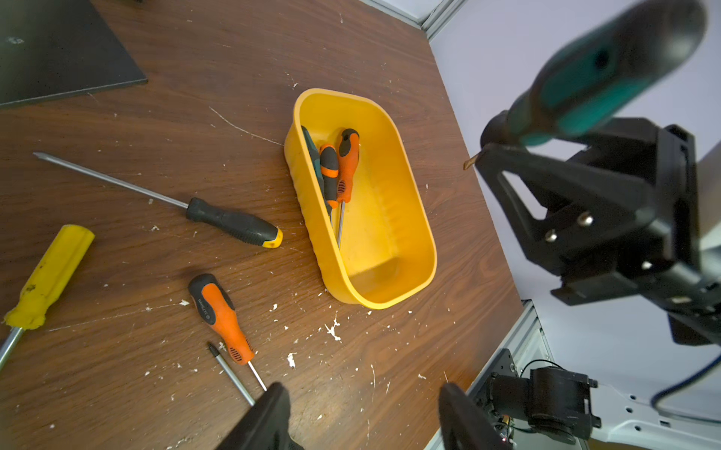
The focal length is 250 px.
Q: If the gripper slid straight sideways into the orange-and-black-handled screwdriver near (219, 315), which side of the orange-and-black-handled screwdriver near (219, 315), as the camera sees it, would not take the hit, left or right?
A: left
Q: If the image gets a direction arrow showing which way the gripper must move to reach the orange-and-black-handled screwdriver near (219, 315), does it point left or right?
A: left
